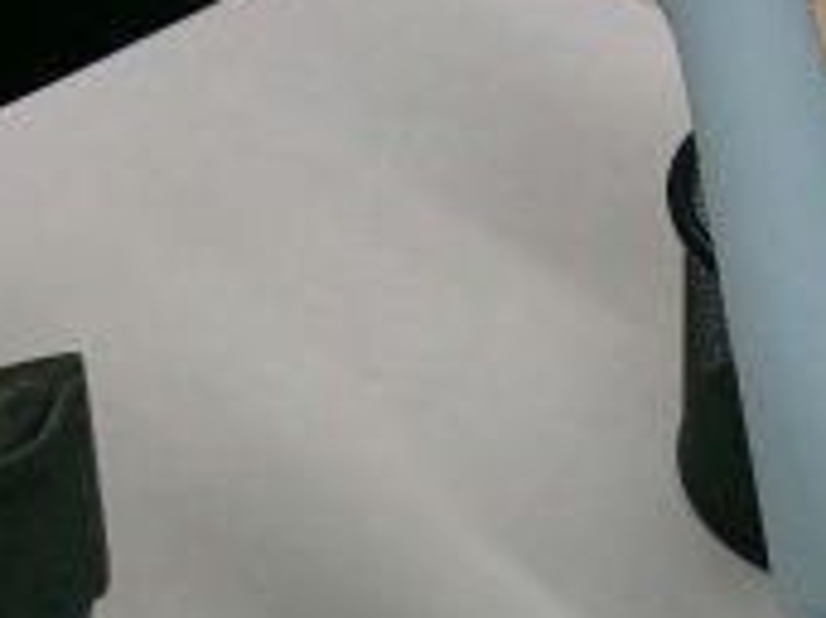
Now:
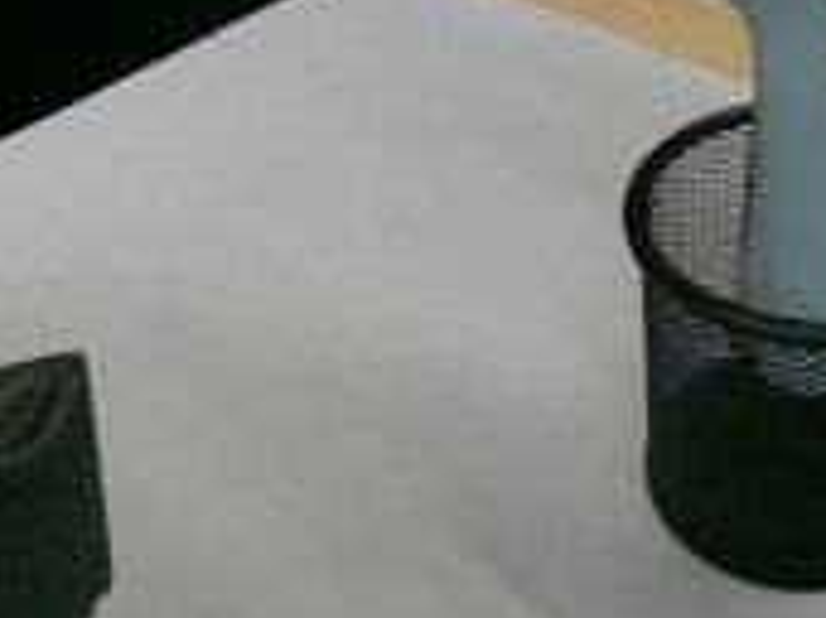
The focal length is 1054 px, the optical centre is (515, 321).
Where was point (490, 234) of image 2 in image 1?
[514, 210]
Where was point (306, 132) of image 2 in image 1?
[324, 102]
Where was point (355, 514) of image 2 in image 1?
[373, 500]
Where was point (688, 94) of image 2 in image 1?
hidden
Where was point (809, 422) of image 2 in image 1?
out of view
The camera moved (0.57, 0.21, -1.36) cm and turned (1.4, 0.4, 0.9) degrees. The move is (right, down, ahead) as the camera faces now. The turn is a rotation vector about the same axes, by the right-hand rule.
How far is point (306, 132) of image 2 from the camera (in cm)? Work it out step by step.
Match in image 1: (324, 102)
Lens distortion: small
With the camera's turn undone = (324, 102) rotated by (-1.4, -0.4, -0.9) degrees = (314, 132)
Shift in x = 314 - 306 = 8 px, too small to triangulate
Depth: about 46.5 cm
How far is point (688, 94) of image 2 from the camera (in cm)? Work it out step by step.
Match in image 1: hidden, so can't triangulate
Depth: about 45.6 cm
